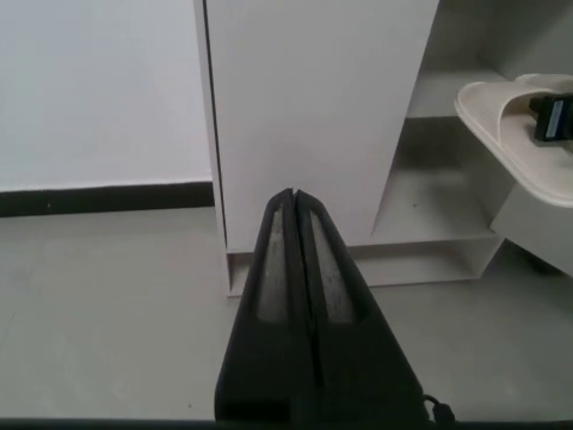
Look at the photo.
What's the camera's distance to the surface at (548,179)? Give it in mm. 420
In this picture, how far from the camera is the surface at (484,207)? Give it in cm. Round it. 81
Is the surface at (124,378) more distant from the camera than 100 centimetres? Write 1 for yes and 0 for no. 0
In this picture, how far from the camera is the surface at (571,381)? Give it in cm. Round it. 75
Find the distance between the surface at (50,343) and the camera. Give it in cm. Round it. 70
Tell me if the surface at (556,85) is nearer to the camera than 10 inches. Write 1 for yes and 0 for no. 0
